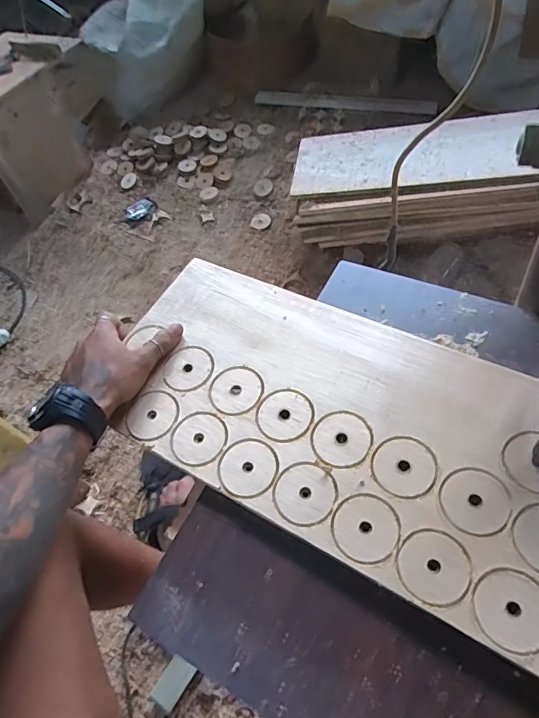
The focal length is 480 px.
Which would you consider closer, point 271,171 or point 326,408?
point 326,408

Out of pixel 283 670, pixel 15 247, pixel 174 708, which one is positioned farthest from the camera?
pixel 15 247

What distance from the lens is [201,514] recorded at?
42.9 cm

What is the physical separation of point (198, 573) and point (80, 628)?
0.133 meters

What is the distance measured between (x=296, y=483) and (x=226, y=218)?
1.059 metres

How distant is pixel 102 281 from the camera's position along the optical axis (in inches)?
50.20

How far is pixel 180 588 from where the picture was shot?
0.397 m

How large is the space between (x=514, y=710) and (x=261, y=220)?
117.9 cm

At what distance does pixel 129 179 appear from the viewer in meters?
1.469

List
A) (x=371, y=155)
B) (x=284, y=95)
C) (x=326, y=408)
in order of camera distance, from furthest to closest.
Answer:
1. (x=284, y=95)
2. (x=371, y=155)
3. (x=326, y=408)

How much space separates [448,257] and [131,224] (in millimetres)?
866

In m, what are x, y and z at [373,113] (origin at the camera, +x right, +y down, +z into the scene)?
(0.320, -0.753, 1.464)

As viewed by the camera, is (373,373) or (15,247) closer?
(373,373)

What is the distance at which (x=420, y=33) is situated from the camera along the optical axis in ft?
4.364

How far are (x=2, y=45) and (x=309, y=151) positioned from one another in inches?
42.54

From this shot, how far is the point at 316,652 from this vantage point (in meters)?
0.360

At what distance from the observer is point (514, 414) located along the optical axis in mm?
425

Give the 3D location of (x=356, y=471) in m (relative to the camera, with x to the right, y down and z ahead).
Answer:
(0.076, 0.099, 0.419)

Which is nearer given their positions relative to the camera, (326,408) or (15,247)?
(326,408)

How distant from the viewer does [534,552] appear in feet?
1.189

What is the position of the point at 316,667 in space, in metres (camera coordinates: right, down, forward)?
(0.035, 0.229, 0.355)

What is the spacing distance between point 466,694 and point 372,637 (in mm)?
70

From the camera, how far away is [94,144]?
157.6 cm
